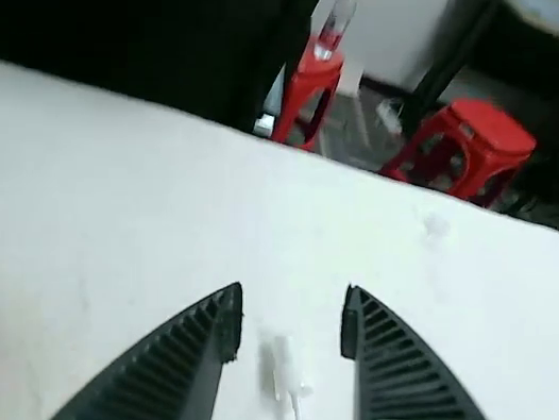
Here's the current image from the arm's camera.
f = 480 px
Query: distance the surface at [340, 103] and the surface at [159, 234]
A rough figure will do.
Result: 175 cm.
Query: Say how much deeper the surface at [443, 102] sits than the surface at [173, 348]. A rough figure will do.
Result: 184 cm.
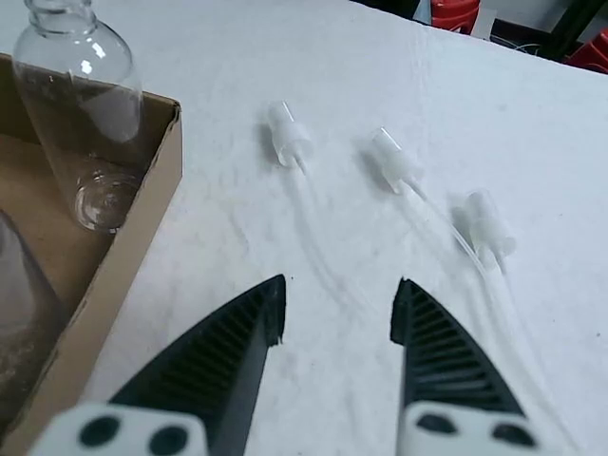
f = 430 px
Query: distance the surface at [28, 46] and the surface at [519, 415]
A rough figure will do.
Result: 17 cm.
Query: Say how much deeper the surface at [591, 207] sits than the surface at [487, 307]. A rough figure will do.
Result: 7 cm.
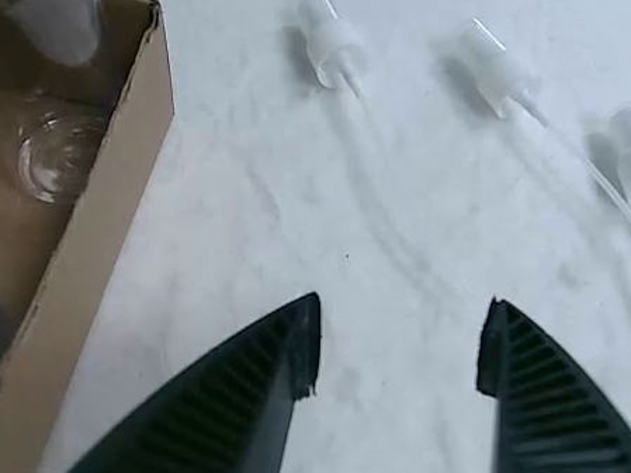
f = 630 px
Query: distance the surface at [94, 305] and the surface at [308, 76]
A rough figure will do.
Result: 13 cm.
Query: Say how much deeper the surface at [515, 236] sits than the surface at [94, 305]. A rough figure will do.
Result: 3 cm.
